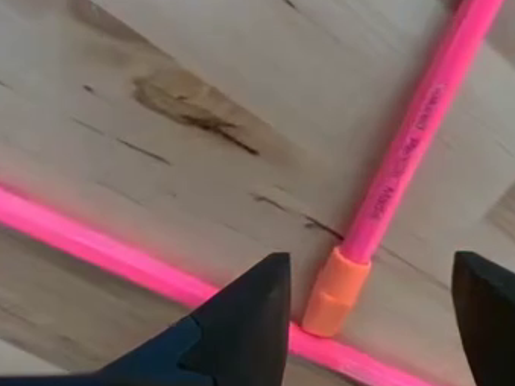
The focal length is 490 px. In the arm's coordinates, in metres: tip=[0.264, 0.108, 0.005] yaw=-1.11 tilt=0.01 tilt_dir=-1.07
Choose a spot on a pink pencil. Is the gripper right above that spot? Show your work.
Pink pencil: pixel (344, 272)
Spot straight below the gripper: (372, 242)
Offset right in the picture ~ -0.007 m
Offset up in the picture ~ -0.008 m
Picture right, in the arm's axes = (cos(yaw), sin(yaw)) = (cos(-1.11), sin(-1.11)) = (0.445, -0.896)
Picture up, in the arm's axes = (-sin(yaw), cos(yaw)) = (0.896, 0.445)
Move = offset right * picture right + offset up * picture up = -0.007 * (0.445, -0.896) + (-0.008) * (0.896, 0.445) = (-0.010, 0.003) m
Goal = tip + move = (0.264, 0.108) + (-0.010, 0.003) = (0.254, 0.111) m
Distance to move = sqrt((-0.010)**2 + 0.003**2) = 0.010 m
Lined up (within 0.02 m)? 0.010 < 0.02, so yes
